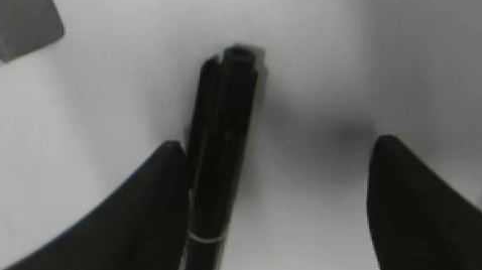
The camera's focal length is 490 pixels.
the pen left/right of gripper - Left.
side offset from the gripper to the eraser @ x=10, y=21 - 57mm left.
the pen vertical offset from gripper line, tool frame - 25mm up.
